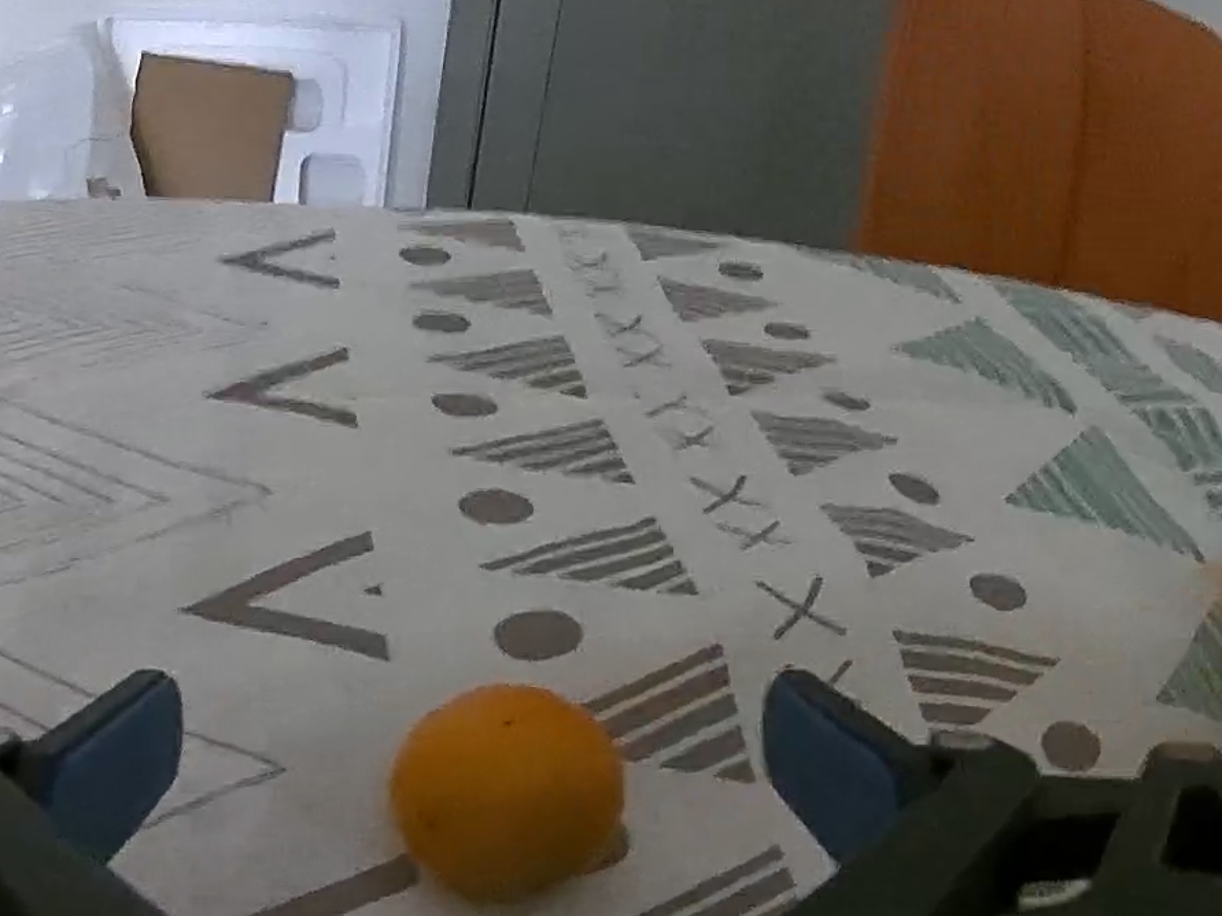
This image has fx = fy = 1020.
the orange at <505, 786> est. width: 3.8 cm
